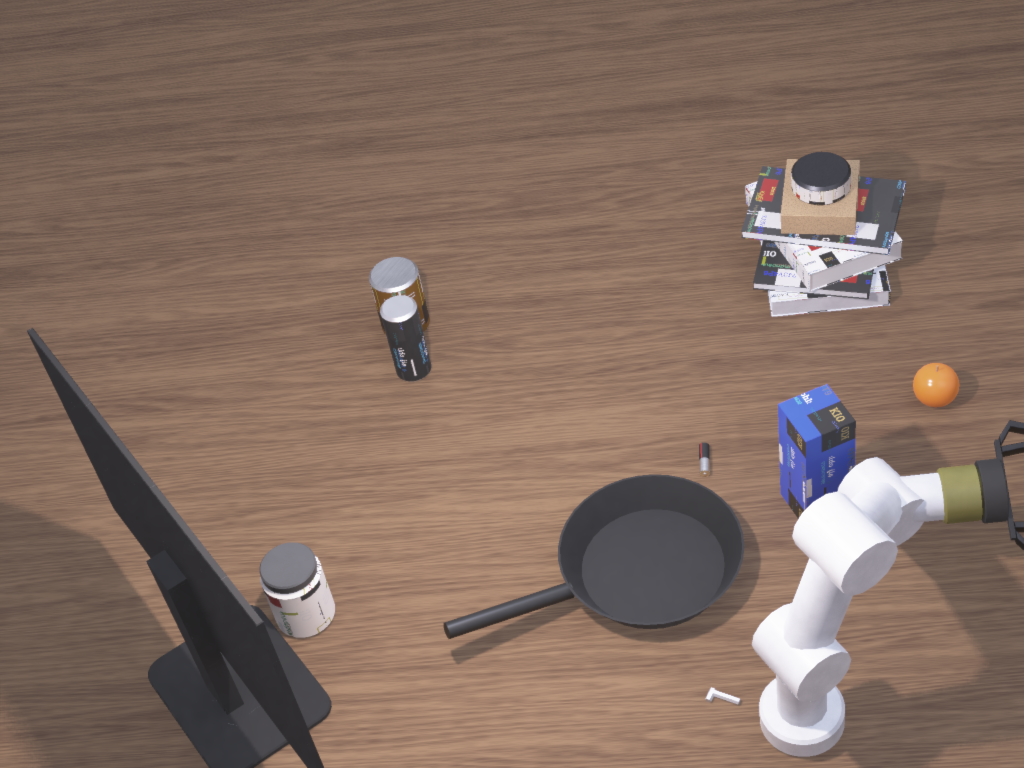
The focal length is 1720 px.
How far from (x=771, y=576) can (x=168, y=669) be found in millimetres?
787

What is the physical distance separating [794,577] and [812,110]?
36.84 inches

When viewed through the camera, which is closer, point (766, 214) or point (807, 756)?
point (807, 756)

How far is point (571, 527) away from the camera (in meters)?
2.264

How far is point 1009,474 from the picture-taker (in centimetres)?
227.3

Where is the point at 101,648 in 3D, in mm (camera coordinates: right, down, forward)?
(-543, 350, 2279)

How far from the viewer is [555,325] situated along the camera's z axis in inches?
101.14

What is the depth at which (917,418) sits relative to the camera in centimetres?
235.8

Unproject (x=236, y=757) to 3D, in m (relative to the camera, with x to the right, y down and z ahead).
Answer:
(-0.340, 0.461, 2.127)

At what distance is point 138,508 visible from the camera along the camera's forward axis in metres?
2.031

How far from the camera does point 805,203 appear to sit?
2.487 metres

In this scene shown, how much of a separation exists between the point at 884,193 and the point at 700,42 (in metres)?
0.590

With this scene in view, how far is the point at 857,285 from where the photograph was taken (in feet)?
8.142

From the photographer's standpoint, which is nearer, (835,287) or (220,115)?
(835,287)

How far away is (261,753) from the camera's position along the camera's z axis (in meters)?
2.126

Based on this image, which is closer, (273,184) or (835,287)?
(835,287)

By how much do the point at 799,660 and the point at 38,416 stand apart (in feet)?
4.116
